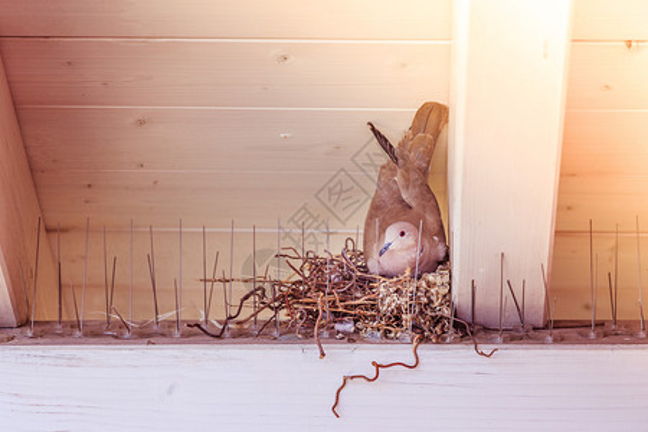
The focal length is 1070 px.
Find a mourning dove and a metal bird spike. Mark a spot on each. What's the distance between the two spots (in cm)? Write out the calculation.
Mourning dove: at (406, 202), depth ≈ 149.3 cm
Metal bird spike: at (35, 277), depth ≈ 148.7 cm
Offset across the image ≈ 52.7 cm
Depth offset = 149.3 - 148.7 = 0.6 cm
Total distance = √(offset across the image² + depth offset²) = √(52.7² + 0.6²) = 52.7 cm
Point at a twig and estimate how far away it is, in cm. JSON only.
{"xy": [378, 372], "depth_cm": 135.8}
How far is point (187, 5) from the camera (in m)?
1.457
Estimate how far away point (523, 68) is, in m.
1.294
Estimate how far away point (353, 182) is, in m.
1.670
